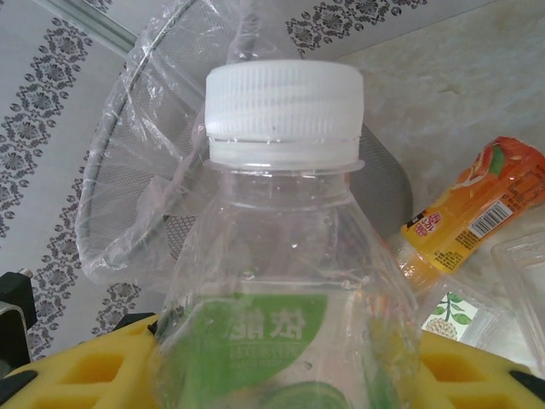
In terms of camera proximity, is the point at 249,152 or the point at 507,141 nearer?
the point at 249,152

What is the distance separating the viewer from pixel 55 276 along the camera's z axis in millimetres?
631

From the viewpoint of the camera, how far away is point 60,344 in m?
0.641

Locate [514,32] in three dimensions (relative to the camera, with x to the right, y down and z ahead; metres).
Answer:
(0.270, -0.195, 0.369)

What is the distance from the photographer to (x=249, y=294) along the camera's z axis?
0.213 feet

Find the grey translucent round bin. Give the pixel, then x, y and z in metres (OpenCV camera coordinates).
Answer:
[127, 170], at (-0.165, -0.042, 0.378)

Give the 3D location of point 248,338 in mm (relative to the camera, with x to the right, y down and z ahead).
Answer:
(-5, 24, 62)

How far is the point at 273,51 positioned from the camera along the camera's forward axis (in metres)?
0.196

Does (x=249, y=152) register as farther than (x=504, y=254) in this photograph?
No

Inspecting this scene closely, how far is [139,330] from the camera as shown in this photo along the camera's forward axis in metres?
0.082

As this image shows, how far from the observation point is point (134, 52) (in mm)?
367

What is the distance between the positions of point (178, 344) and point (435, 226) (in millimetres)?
286

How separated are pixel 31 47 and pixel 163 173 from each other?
1.424ft

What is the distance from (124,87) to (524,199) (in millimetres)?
407

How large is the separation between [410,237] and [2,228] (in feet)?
2.142

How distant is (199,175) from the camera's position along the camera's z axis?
0.170 m

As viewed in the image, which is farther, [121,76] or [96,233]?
[121,76]

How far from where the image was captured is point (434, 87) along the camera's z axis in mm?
418
